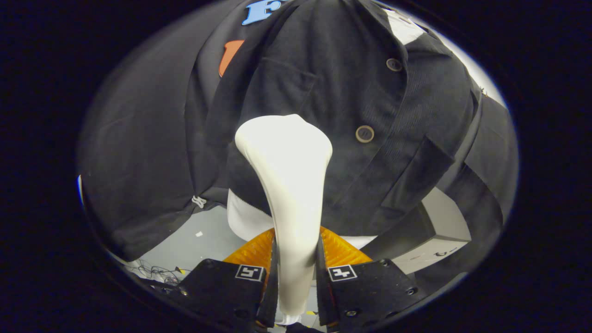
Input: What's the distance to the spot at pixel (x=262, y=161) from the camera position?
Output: 125 mm
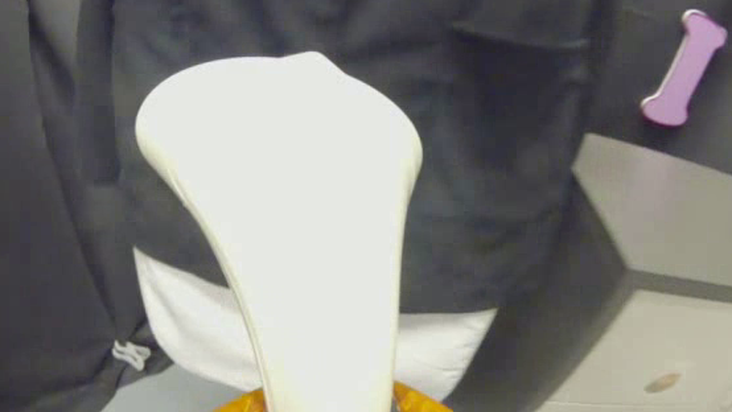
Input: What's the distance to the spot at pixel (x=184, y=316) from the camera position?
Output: 385 mm
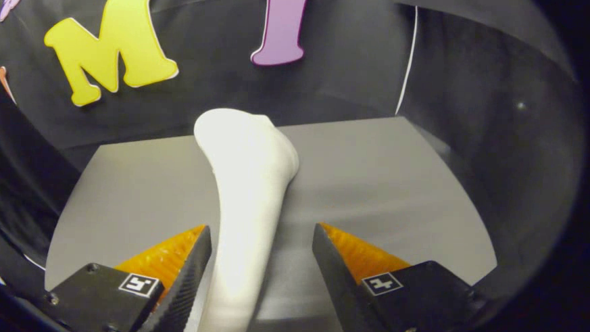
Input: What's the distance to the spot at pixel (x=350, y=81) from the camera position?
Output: 617 mm
